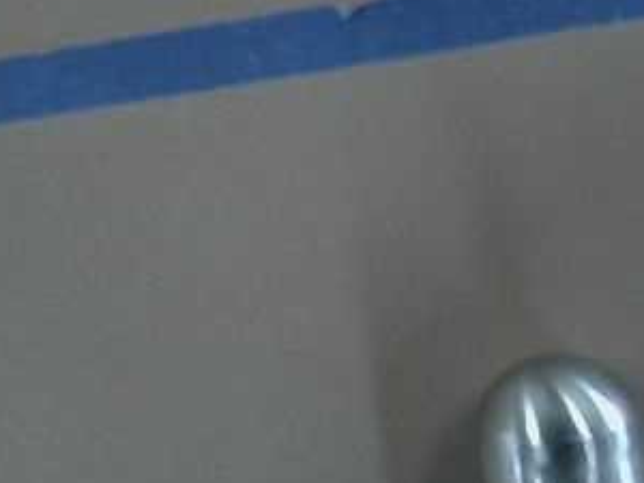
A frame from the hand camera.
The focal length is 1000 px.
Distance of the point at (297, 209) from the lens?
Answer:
About 15.6cm
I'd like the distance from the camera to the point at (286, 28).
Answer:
About 15.3cm
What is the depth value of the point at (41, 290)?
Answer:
About 16.3cm
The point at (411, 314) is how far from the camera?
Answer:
About 15.6cm
